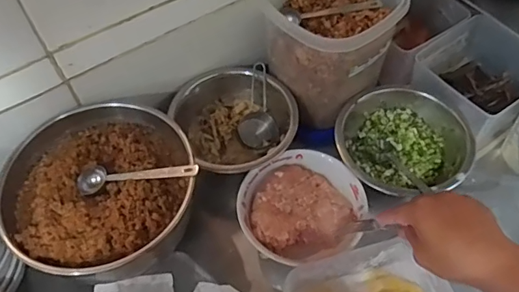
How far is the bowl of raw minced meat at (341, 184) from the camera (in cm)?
57.6
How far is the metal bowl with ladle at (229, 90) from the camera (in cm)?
63.2
